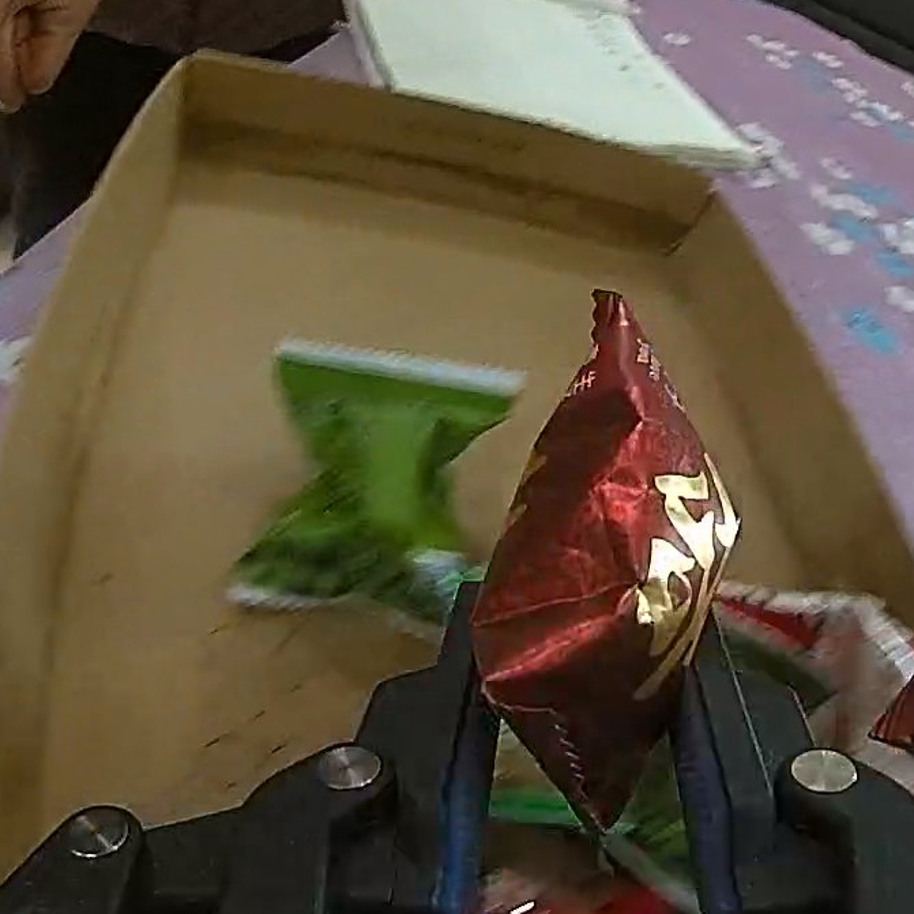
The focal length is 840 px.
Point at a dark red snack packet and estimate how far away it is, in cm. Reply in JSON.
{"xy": [616, 541], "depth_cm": 9.2}
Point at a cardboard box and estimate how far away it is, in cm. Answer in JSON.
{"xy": [260, 209], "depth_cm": 25.2}
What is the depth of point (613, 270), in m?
0.305
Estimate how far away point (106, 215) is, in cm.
18.2
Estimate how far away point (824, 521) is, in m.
0.232
